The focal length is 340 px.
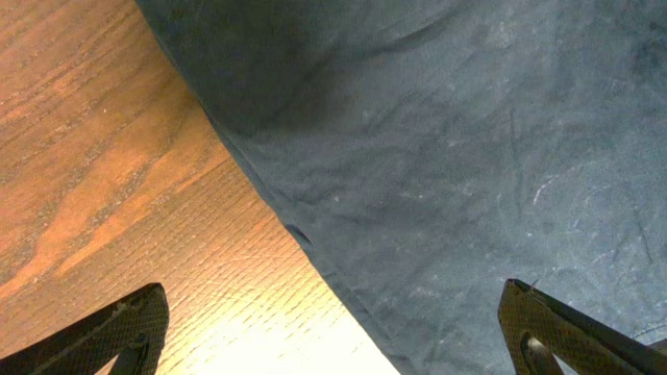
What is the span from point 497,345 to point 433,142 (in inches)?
5.55

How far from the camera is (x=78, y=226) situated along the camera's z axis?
0.186m

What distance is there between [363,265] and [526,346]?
0.426 feet

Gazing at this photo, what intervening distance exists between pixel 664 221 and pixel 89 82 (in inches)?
14.75

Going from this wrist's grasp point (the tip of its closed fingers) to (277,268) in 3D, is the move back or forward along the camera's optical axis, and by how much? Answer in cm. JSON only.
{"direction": "forward", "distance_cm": 10.8}

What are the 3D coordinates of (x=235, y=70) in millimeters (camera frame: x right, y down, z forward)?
(-55, -66, 193)

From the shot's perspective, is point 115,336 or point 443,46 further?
point 443,46

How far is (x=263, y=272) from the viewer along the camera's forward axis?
202 mm

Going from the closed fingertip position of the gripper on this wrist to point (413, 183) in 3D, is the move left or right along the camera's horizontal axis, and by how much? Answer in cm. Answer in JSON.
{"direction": "right", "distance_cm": 5.1}

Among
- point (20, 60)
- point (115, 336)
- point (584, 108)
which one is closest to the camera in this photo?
point (115, 336)

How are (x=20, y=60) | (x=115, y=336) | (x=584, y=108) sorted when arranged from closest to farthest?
(x=115, y=336), (x=20, y=60), (x=584, y=108)

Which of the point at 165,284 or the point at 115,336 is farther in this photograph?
the point at 165,284

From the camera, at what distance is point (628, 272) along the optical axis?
9.10 inches

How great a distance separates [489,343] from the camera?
0.221 meters

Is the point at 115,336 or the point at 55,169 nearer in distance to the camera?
the point at 115,336

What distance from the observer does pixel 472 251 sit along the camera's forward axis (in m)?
0.216

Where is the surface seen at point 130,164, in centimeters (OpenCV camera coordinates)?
(-11.3, -1.2, 18.9)

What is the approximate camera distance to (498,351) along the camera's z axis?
0.728 feet

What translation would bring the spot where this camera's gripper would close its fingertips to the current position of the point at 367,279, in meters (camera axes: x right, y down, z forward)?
(0.023, 0.023, 0.114)

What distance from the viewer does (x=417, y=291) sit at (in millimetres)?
213

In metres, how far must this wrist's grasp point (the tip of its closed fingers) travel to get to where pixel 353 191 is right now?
0.115

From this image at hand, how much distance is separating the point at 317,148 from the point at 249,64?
62 mm

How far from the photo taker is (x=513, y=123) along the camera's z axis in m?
0.215

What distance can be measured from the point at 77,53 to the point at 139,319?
0.566ft

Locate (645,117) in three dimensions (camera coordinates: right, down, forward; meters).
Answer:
(0.211, -0.046, 0.224)

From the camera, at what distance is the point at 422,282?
8.41 inches

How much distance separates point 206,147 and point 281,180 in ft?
0.156
